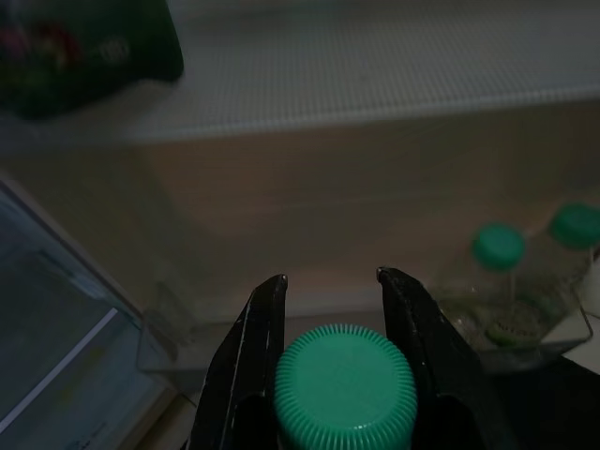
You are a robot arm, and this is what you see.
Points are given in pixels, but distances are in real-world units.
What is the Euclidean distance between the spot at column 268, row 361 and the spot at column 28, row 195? About 10.5 in
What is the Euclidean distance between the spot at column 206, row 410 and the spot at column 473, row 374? About 1.9 in
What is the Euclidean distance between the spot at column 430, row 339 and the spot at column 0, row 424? About 23.7 in
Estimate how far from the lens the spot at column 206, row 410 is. About 2.6 in
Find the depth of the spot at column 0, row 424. About 18.4 in
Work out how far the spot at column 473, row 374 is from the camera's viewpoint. About 2.7 in
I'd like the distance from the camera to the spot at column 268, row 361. About 2.9 in
